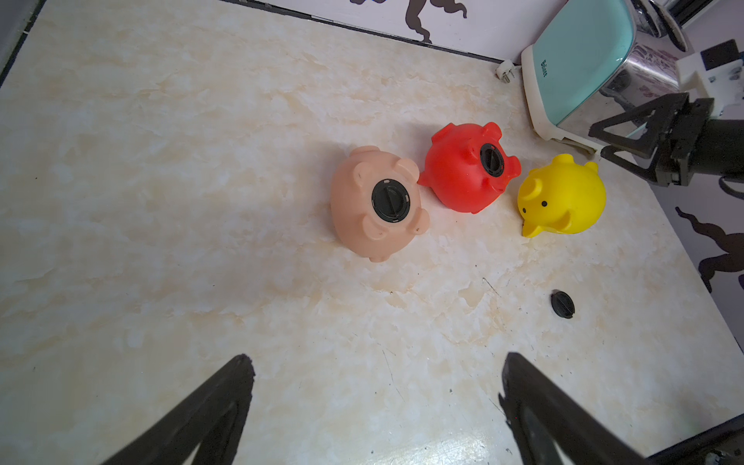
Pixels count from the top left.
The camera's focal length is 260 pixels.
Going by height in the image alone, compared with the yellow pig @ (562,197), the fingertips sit lower.
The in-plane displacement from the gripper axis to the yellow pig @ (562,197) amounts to 25.9 centimeters to the right and 4.6 centimeters down.
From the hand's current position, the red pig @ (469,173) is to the right.
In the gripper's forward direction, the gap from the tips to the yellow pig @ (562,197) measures 27.5 centimeters.
